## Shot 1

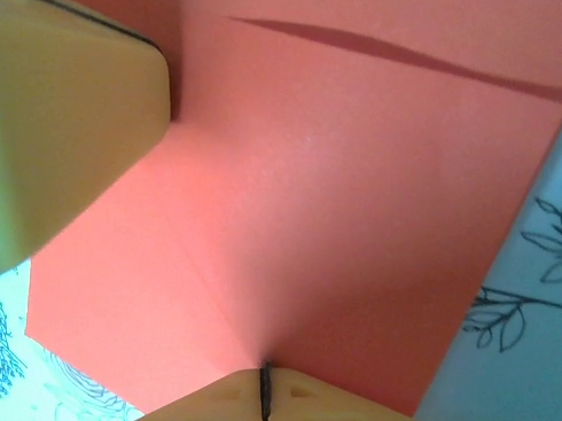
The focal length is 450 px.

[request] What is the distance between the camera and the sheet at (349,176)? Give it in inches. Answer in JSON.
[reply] {"estimate_in": 2.8}
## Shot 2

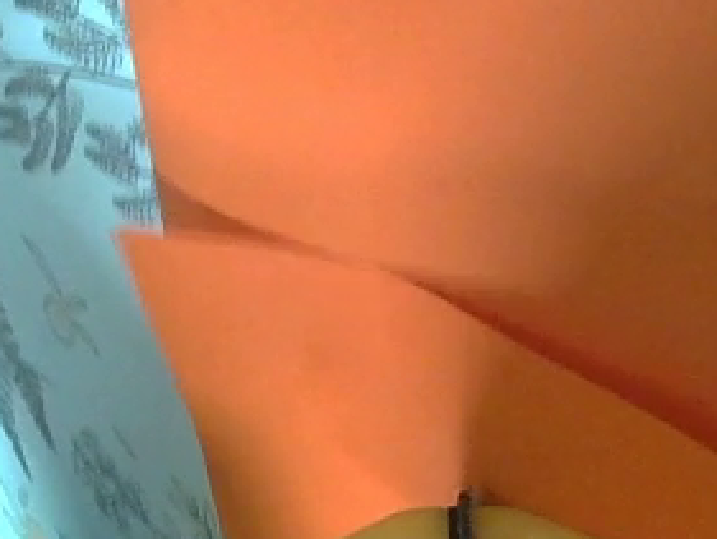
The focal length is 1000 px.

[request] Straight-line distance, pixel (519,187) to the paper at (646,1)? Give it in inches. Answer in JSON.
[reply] {"estimate_in": 0.7}
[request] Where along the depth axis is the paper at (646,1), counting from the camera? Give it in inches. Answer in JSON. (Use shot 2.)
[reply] {"estimate_in": 2.5}
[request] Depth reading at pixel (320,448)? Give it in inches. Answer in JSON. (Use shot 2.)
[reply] {"estimate_in": 4.4}
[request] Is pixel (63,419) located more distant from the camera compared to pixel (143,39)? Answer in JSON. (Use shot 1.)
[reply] {"estimate": true}
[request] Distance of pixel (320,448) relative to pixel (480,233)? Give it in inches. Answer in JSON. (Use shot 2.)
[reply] {"estimate_in": 1.6}
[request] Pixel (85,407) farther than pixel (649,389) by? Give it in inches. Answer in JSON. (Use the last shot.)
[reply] {"estimate_in": 3.5}
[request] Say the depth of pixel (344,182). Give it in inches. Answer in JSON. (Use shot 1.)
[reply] {"estimate_in": 2.8}
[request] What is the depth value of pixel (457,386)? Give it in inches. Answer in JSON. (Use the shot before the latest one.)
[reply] {"estimate_in": 2.9}
